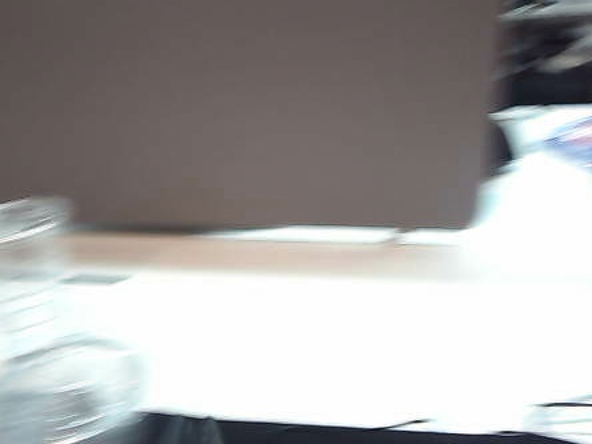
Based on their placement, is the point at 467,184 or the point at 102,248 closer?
the point at 467,184

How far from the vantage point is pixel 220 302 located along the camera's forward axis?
2.214 ft

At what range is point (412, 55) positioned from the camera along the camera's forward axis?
68.2 cm

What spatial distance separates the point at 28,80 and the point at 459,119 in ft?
1.81

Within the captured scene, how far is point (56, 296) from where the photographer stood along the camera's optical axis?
1.858ft

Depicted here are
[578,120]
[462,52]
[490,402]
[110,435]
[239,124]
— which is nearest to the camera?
[110,435]

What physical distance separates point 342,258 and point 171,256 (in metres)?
0.22

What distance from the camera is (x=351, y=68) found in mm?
701

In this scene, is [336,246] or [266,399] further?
[336,246]

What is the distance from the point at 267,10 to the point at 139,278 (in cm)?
35.5

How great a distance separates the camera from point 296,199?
0.78 meters

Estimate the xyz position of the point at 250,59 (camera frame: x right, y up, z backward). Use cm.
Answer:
(-5.5, 19.4, -71.8)

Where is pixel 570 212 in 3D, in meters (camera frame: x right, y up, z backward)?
(0.370, 0.013, -0.856)

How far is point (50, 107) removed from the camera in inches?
31.25

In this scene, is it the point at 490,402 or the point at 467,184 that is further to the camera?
the point at 467,184

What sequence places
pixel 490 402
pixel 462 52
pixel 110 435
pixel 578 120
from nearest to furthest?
pixel 110 435
pixel 490 402
pixel 462 52
pixel 578 120

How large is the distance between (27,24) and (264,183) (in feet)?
1.20

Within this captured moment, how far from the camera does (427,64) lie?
0.68 metres

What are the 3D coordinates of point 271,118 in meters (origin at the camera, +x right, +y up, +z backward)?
(-0.030, 0.128, -0.742)

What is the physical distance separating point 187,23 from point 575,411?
0.56 m

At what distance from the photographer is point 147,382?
54.8 cm

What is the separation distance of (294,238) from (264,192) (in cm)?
8.3

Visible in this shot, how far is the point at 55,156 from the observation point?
82.3 centimetres
